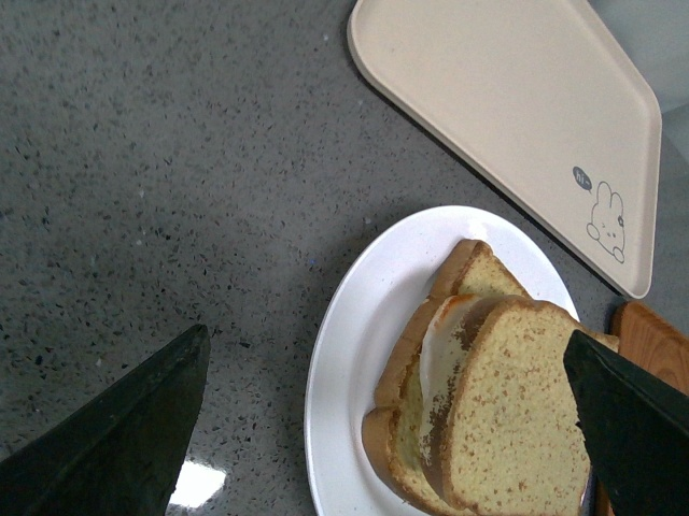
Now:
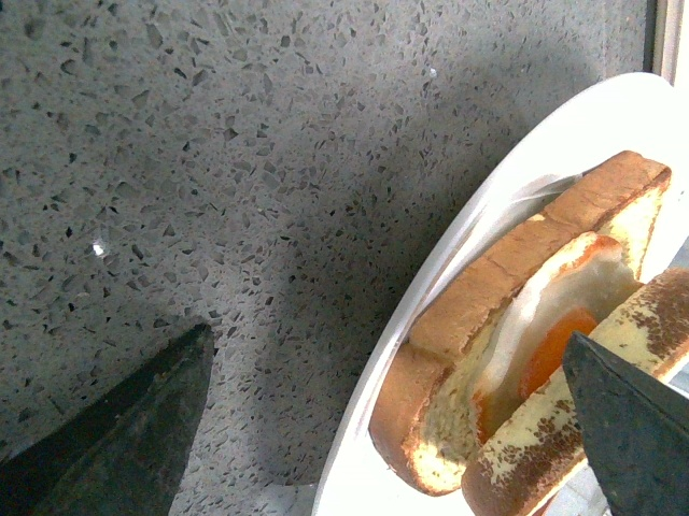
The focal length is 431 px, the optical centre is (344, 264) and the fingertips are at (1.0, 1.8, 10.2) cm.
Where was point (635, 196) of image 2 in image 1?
[467, 265]
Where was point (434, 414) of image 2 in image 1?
[404, 445]
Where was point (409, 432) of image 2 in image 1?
[389, 461]
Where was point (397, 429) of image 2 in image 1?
[382, 462]
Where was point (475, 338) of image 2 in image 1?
[406, 386]
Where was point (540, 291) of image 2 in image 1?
[429, 343]
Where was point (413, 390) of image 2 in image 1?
[380, 432]
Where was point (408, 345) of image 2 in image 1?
[374, 410]
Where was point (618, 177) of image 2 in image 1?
[457, 259]
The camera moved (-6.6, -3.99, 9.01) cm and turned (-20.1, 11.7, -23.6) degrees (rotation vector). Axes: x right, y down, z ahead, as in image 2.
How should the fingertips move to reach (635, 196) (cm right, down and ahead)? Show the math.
Same point in image 1: (467, 265)
Lens distortion: small
Corrected for the turn = (467, 265) rotated by (20.1, -11.7, 23.6) degrees = (401, 147)
Disparity in x = 401 - 635 = -234 px
Pixels from centre = 401 - 344 = 57 px
Depth = (focal length · move right - pixels from centre · move ahead) / disparity = (431 · (-6.6) - 57 · 9.01) / (-234) = (-2844.6 - 513.57) / (-234) = -3358.17 / (-234) = 14.4 cm
Right of the camera ≈ 9.9 cm
Down from the camera ≈ -2.3 cm
From the fingertips = (right, down, depth) - fingertips = (9.9, -2.3, 14.4) - (1.0, 1.8, 10.2) = (8.9, -4.1, 4.2) cm
If I closed now, would that point be between the fingertips? no
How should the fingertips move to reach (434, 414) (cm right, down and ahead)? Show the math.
Same point in image 1: (404, 445)
Lens distortion: small
Corrected for the turn = (404, 445) rotated by (20.1, -11.7, 23.6) degrees = (274, 279)
Disparity in x = 274 - 434 = -160 px
Pixels from centre = 274 - 344 = -70 px
Depth = (focal length · move right - pixels from centre · move ahead) / disparity = (431 · (-6.6) - (-70) · 9.01) / (-160) = (-2844.6 - (-630.7)) / (-160) = -2213.9 / (-160) = 13.8 cm
Right of the camera = (x - centre x) · depth / focal length = (434 - 344) · 13.8 / 431 = 2.9 cm
Down from the camera = (y - centre y) · depth / focal length = (414 - 264) · 13.8 / 431 = 4.8 cm
From the fingertips = (right, down, depth) - fingertips = (2.9, 4.8, 13.8) - (1.0, 1.8, 10.2) = (1.9, 3.0, 3.6) cm
If I closed now, would that point be between the fingertips? no
